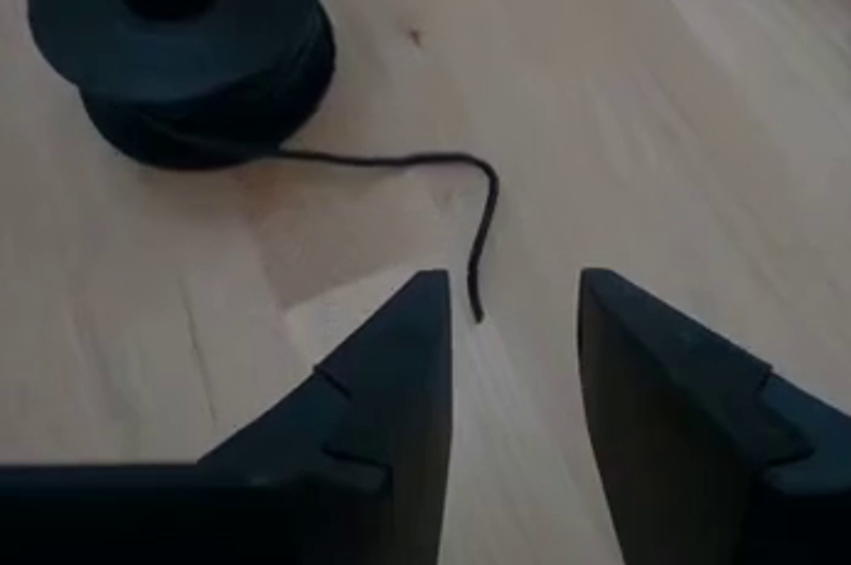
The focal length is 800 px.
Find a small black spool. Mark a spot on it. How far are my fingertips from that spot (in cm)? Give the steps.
Where the fingertips would meet: pixel (520, 304), depth ≈ 10.9 cm
Small black spool: pixel (178, 23), depth ≈ 17.4 cm
Forward = object depth - fingertip depth = 17.4 - 10.9 = 6.5 cm
Right of the fingertips ≈ -6.8 cm
Down from the fingertips ≈ -5.0 cm
Straight-line distance = sqrt(forward^2 + right^2 + down^2) = sqrt(6.5^2 + (-6.8)^2 + (-5.0)^2) = 10.7 cm
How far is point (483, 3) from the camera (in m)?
0.222
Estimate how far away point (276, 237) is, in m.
0.188
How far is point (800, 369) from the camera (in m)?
0.174
